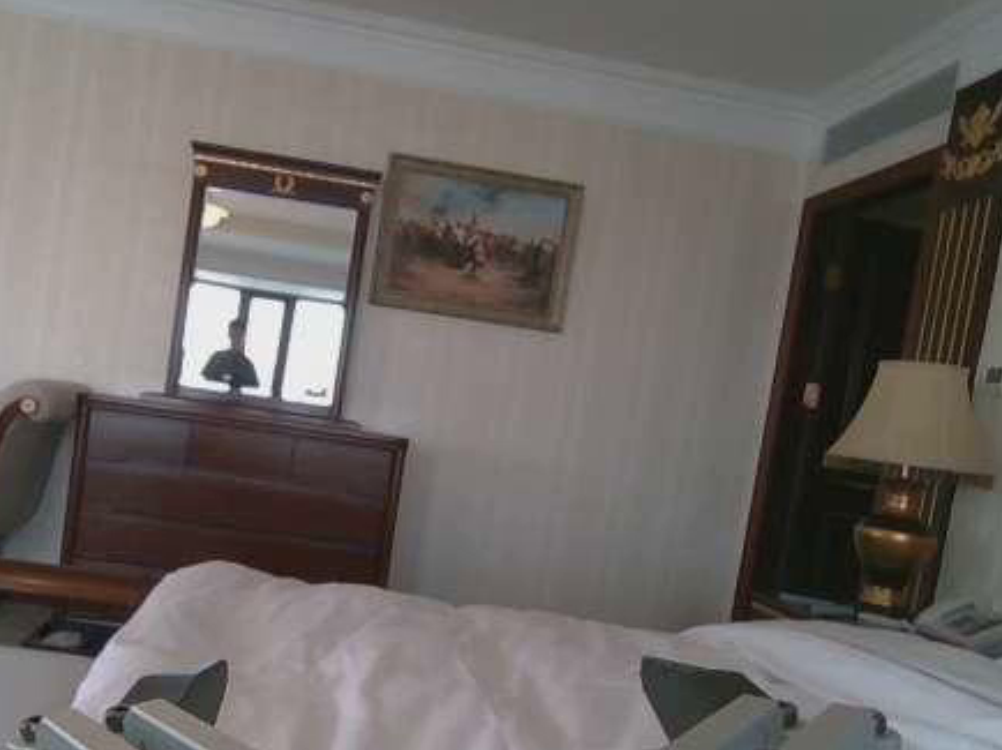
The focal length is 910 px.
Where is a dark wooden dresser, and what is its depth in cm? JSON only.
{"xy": [181, 481], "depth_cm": 319.9}
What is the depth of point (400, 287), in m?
3.71
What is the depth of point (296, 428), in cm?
322.3
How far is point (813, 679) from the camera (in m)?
1.53
